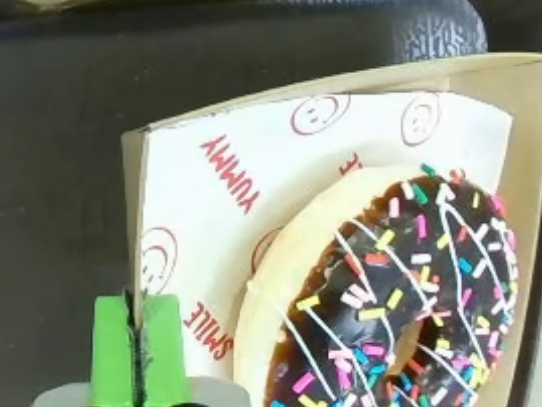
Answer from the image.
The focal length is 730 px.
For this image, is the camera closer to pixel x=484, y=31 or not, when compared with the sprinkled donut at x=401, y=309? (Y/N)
N
